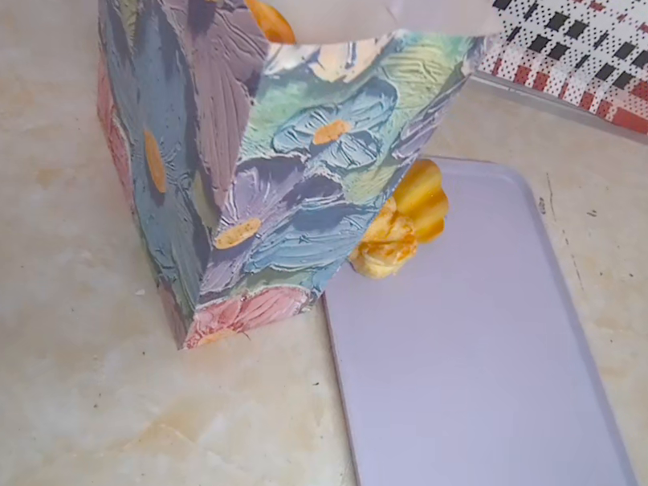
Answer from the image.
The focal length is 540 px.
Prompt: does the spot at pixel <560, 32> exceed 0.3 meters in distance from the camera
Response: Yes.

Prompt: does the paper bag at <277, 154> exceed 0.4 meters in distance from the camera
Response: No.

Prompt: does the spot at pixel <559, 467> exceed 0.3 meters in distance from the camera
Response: Yes.

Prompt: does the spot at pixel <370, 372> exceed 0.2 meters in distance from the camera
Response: Yes.

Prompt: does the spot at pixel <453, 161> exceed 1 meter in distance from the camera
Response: No.

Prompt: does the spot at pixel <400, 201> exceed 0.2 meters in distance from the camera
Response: Yes.

